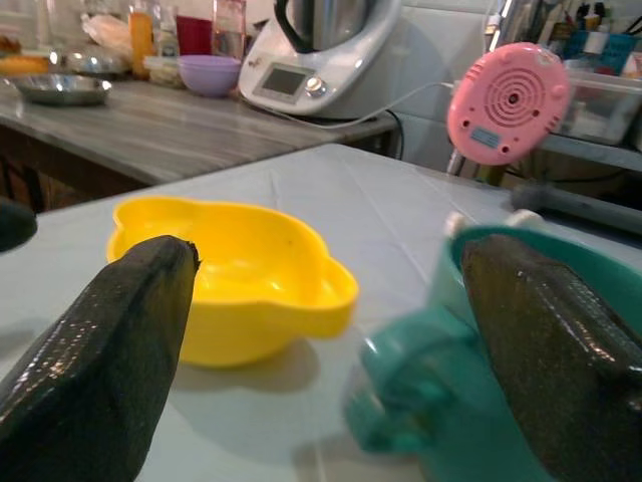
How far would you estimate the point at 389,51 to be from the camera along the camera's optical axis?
84.1 centimetres

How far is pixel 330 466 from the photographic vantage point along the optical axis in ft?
0.557

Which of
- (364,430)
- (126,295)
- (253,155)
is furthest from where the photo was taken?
(253,155)

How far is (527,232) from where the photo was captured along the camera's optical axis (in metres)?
0.178

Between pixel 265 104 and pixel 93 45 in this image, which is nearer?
pixel 265 104

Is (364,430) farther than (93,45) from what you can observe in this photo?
No

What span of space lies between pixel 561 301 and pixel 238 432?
0.510 ft

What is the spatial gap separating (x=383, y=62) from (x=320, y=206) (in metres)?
0.536

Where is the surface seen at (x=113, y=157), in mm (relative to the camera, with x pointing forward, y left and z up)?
(493, 249, 92)

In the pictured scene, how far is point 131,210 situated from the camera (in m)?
0.235

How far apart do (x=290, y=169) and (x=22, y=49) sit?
93.4 centimetres

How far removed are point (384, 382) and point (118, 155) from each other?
1.576 feet

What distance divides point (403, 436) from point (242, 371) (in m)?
0.097

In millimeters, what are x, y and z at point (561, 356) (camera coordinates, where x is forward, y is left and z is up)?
(64, -39, -20)

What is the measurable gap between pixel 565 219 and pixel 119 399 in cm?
53.5

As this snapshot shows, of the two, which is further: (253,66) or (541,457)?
(253,66)

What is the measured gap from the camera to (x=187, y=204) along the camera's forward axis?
25.2 cm

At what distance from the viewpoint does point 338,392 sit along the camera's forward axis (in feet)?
0.678

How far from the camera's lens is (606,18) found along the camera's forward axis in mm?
664

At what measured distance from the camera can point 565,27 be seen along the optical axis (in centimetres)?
67.6

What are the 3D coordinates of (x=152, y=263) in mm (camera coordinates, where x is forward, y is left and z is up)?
(77, 31, -6)

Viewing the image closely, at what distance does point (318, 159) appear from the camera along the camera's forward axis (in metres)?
0.603

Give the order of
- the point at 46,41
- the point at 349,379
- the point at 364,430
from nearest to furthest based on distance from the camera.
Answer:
the point at 364,430, the point at 349,379, the point at 46,41
